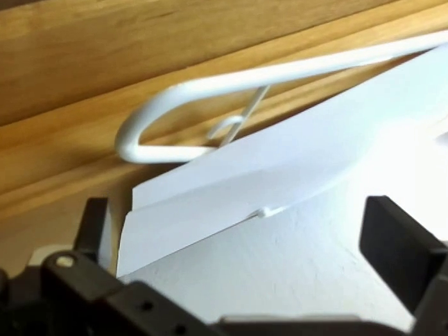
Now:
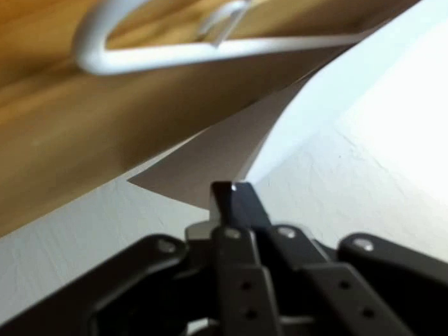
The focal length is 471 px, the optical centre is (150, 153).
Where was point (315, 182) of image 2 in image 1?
[320, 289]
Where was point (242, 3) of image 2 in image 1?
[240, 118]
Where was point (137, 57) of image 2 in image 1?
[162, 155]
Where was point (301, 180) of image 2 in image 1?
[306, 287]
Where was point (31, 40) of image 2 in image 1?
[87, 139]
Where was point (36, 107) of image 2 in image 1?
[83, 189]
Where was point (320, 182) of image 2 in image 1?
[325, 290]
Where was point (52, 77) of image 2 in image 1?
[98, 167]
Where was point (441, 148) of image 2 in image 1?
hidden
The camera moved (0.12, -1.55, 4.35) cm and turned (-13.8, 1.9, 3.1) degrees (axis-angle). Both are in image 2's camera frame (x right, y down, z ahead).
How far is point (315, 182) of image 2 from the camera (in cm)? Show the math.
Match in image 1: (320, 289)
Lens distortion: small
Corrected for the turn = (320, 289) rotated by (13.8, -1.9, -3.1) degrees = (300, 163)
Shift in y = 163 − 182 = -19 px
Pixels from centre = 163 − 153 = 10 px
Depth = (focal length × move down − pixels from centre × move ahead) ÷ shift = (471 × (-1.55) − 10 × 4.35) ÷ (-19) = (-730.05 − 43.5) ÷ (-19) = -773.55 ÷ (-19) = 40.7 cm
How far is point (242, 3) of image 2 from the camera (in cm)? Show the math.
Match in image 1: (240, 118)
Lens distortion: small
Corrected for the turn = (240, 118) rotated by (13.8, -1.9, -3.1) degrees = (223, -5)
Shift in x = 223 − 242 = -19 px
Pixels from centre = 223 − 150 = 73 px
Depth = (focal length × move right − pixels from centre × move ahead) ÷ shift = (471 × 0.12 − 73 × 4.35) ÷ (-19) = (56.52 − 317.55) ÷ (-19) = -261.03 ÷ (-19) = 13.7 cm
